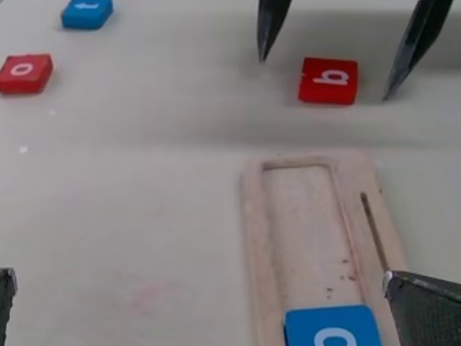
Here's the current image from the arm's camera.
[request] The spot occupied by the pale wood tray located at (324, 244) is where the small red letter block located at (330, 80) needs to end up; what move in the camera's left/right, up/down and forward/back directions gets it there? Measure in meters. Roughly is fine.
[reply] 0.02 m left, 0.09 m down and 0.06 m back
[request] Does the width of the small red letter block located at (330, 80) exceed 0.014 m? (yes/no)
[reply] yes
